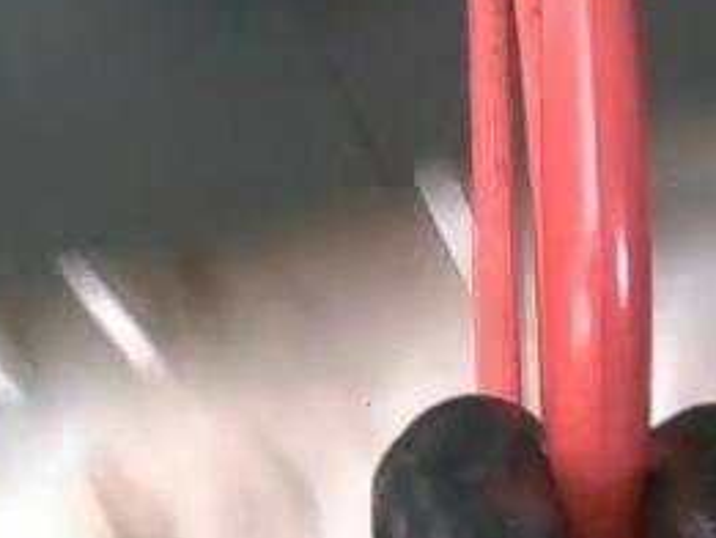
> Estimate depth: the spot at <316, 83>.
The spot at <316, 83> has a depth from the camera of 90.3 cm.
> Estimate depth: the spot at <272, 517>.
The spot at <272, 517> has a depth from the camera of 107.4 cm.
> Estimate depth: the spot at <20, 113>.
The spot at <20, 113> has a depth from the camera of 95.8 cm.
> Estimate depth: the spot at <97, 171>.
The spot at <97, 171> has a depth from the camera of 99.0 cm.
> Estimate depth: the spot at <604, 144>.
The spot at <604, 144> has a depth from the camera of 8.3 cm.
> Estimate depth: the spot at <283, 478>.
The spot at <283, 478> has a depth from the camera of 110.2 cm.
